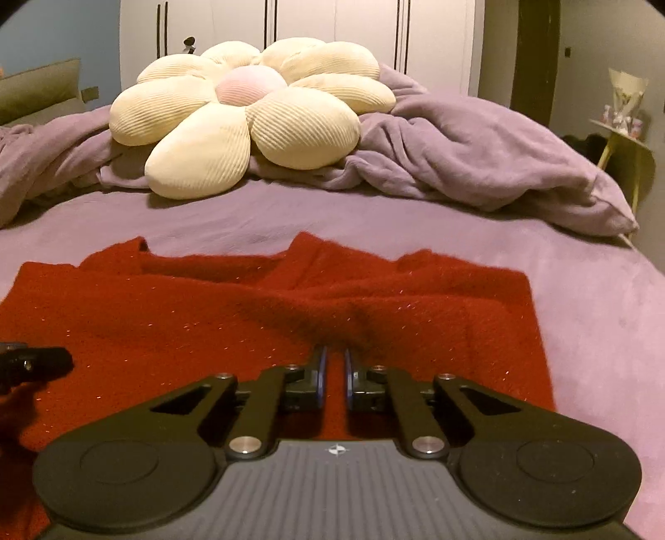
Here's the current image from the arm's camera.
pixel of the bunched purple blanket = (477, 154)
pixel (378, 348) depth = 14.1 centimeters.
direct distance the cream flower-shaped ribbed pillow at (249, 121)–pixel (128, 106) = 23.1 centimeters.
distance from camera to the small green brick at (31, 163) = Not visible.
